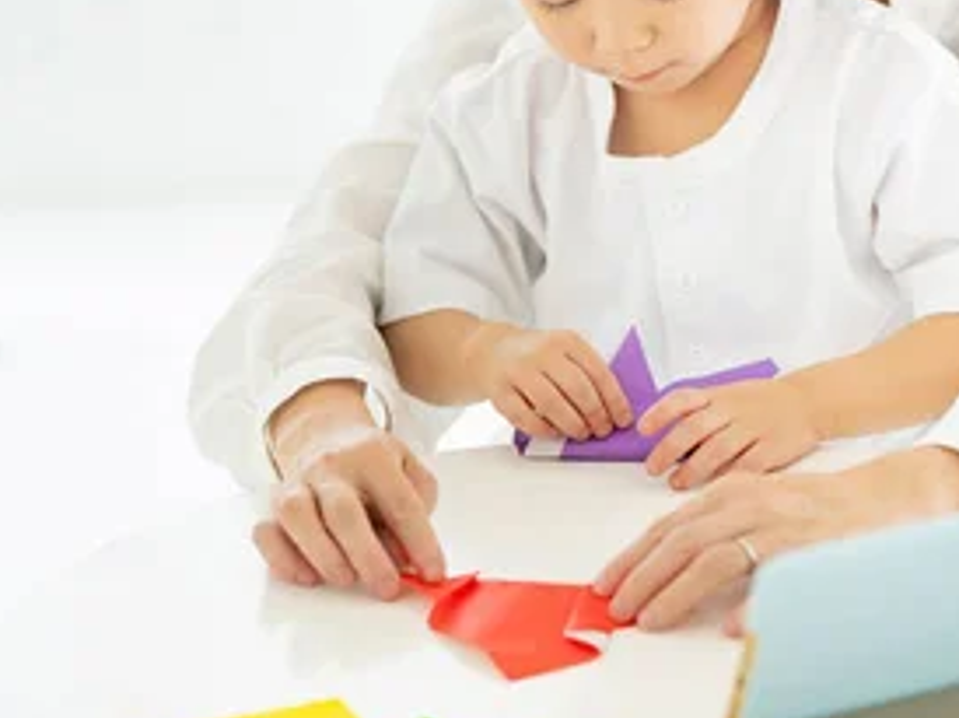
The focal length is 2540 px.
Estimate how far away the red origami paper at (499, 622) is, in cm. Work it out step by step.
Edges: (426, 611), (619, 627)
True size ~ 9.5 cm
Size in pixels = sqrt((619 - 426)**2 + (627 - 611)**2) = 194 px
Depth = focal length * true size / size in pixels = 2540 * 9.5 / 194 = 124.4 cm
